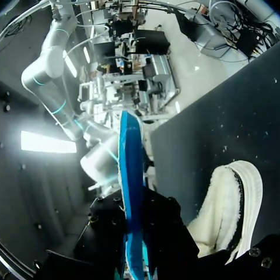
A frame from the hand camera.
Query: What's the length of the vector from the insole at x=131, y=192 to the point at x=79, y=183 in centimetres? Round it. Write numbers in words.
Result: five hundred thirty-three centimetres
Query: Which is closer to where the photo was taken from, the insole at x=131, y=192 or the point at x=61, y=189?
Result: the insole at x=131, y=192
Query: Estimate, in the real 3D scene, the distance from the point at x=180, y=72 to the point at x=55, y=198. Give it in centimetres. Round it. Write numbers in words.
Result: four hundred seven centimetres
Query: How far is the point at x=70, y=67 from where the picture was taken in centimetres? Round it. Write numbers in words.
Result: two hundred ninety-three centimetres
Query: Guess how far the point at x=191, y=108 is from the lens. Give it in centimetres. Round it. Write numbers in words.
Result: twenty-seven centimetres
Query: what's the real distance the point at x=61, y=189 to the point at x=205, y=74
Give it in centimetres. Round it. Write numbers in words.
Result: four hundred thirty-three centimetres
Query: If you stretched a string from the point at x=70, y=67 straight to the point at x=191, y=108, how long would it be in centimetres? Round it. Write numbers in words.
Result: four hundred sixteen centimetres
